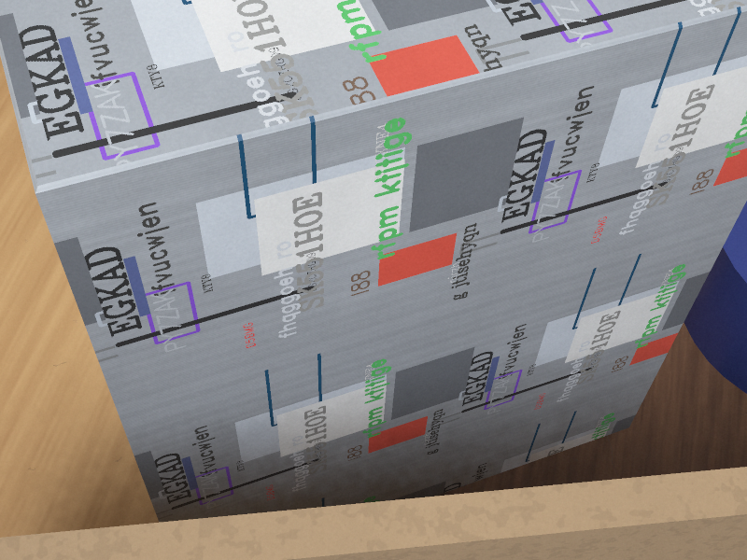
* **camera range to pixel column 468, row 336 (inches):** 10.4
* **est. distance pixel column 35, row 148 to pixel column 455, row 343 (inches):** 5.0
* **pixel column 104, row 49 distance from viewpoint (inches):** 7.3
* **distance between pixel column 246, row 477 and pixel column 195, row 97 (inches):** 5.3
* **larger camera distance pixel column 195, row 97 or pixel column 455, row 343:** pixel column 455, row 343
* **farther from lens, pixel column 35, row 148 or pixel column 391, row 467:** pixel column 391, row 467
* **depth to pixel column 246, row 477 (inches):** 11.1
